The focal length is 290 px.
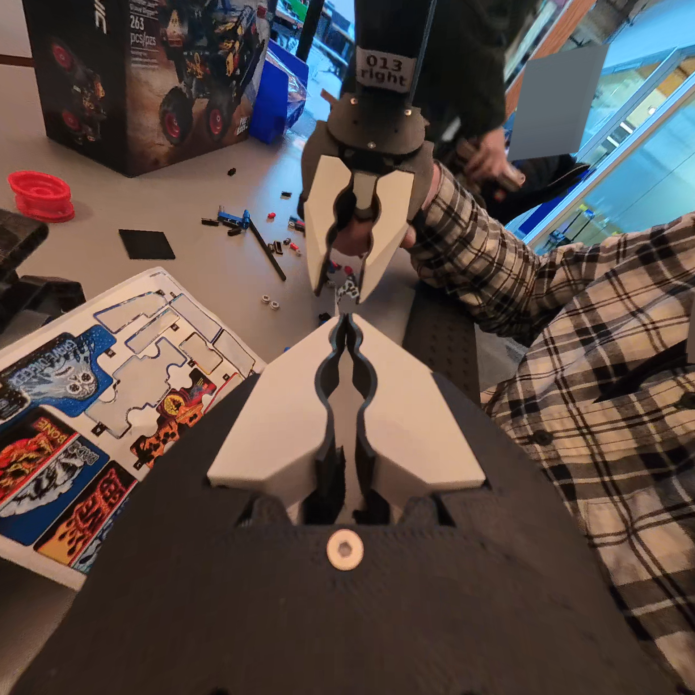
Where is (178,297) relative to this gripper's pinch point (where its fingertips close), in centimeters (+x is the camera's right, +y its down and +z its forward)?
(-10.3, -1.5, 2.7)

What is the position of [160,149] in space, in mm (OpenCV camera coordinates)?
(-192, -203, 299)

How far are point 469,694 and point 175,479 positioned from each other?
61mm

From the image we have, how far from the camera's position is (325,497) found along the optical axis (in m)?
0.184

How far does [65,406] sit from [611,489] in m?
0.304

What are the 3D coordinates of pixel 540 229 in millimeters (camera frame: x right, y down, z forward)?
(2388, -1459, 3599)

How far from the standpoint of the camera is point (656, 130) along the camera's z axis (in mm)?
2866

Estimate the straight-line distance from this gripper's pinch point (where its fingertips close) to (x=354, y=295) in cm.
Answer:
5.5

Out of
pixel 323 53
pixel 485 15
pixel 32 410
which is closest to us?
pixel 32 410

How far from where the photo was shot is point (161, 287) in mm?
168

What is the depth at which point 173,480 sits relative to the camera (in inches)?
2.52

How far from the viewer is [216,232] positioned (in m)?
0.294

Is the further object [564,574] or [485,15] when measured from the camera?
[485,15]

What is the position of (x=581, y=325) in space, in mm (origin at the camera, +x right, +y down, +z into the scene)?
(228, -21, 284)

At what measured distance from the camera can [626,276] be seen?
0.906 ft

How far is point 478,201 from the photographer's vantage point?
2.656 feet

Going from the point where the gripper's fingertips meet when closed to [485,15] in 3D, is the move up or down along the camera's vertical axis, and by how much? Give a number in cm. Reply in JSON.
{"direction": "up", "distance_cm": 67.0}

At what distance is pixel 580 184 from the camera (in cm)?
334.9

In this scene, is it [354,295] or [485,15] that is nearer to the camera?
[354,295]

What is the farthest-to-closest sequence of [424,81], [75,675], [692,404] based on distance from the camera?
[424,81]
[692,404]
[75,675]

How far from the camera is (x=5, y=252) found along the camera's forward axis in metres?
0.097

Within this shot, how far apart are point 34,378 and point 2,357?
0.011 meters

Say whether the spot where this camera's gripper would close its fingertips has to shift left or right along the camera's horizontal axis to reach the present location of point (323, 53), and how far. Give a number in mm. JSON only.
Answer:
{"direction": "left", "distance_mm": 396}

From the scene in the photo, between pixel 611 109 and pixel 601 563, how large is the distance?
5969 mm

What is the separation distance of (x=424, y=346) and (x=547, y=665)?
0.282 metres

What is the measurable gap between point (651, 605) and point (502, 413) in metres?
0.137

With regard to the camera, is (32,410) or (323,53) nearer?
(32,410)
